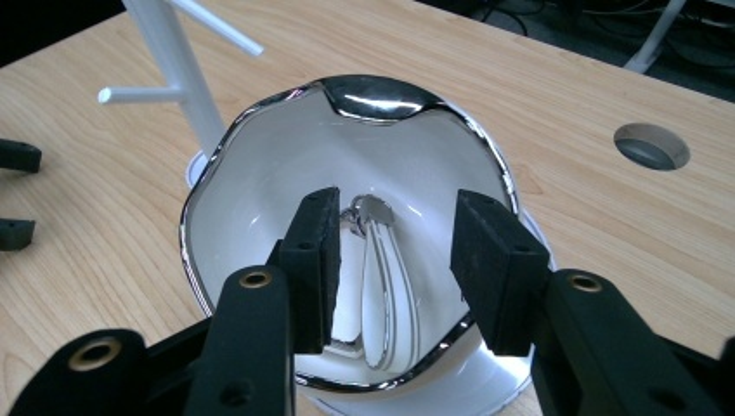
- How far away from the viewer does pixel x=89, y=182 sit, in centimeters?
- 28.3 centimeters
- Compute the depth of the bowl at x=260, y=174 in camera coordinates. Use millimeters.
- 186 millimeters
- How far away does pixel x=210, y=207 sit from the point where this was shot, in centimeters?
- 16.3 centimeters
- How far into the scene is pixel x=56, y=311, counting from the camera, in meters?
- 0.223 meters
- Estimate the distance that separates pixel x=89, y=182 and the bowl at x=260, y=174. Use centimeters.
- 18.5 centimeters
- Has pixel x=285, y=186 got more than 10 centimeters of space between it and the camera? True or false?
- true
